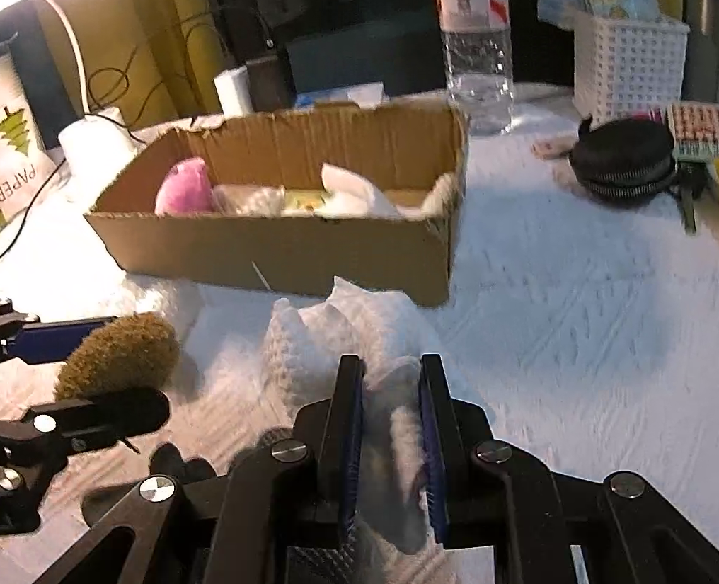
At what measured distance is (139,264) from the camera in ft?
0.985

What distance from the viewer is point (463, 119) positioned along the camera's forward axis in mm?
259

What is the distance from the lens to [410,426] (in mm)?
109

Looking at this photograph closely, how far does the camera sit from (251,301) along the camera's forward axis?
10.69 inches

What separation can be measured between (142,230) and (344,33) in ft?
2.431

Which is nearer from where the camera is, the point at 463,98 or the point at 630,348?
the point at 630,348

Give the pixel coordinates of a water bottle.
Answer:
(472,15)

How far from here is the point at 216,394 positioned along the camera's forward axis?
224 millimetres

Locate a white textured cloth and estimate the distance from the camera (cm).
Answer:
(351, 334), 13.2 cm

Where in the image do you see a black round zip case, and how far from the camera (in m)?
(624, 168), 0.245 m

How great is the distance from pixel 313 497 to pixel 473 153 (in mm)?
341

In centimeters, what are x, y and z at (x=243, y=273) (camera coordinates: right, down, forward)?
(-7.2, -1.1, 26.5)

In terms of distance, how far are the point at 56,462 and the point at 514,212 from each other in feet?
0.973

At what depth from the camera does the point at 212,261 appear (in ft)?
0.860

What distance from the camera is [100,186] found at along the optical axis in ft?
1.456

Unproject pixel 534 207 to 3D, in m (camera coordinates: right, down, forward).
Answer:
(0.124, -0.059, 0.288)

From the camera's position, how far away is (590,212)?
272mm

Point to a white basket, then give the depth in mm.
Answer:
[632, 61], 291 mm

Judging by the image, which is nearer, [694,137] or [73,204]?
[694,137]

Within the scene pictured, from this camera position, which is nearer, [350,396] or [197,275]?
[350,396]

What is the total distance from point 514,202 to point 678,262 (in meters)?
0.126
